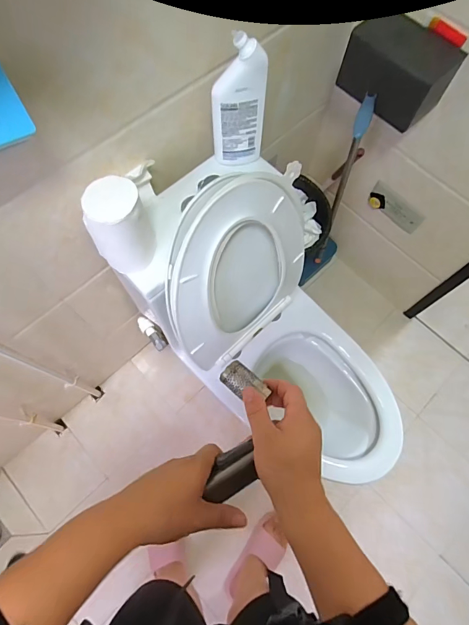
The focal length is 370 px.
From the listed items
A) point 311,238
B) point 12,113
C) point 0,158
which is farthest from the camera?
point 311,238

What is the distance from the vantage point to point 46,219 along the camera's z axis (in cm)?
60.2

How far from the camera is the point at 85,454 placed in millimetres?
1209

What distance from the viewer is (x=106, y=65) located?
49.4cm

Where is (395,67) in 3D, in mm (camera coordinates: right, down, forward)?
(312, -477, 716)

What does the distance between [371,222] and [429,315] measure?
1.675 ft

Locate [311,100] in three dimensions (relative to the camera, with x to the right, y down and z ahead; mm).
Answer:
(200, -549, 953)

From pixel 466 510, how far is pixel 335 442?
60.3 centimetres

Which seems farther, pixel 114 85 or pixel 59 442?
pixel 59 442

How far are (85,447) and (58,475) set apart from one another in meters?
0.113

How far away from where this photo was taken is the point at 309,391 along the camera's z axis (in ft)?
3.432

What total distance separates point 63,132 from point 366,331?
3.812 ft

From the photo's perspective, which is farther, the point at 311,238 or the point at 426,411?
the point at 426,411

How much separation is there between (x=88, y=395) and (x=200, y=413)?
1.283ft

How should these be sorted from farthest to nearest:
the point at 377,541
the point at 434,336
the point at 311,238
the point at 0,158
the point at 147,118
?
1. the point at 434,336
2. the point at 377,541
3. the point at 311,238
4. the point at 147,118
5. the point at 0,158

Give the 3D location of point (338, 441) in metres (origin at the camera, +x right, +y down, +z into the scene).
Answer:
(0.283, 0.352, 1.003)

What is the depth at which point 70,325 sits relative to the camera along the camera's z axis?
2.944 ft

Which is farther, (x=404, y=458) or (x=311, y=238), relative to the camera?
(x=404, y=458)

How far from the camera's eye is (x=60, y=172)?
0.555 metres

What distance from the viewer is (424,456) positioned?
1253 mm

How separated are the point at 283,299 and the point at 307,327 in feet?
0.339

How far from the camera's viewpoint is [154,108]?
0.602 meters

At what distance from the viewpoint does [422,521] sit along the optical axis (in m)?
1.193
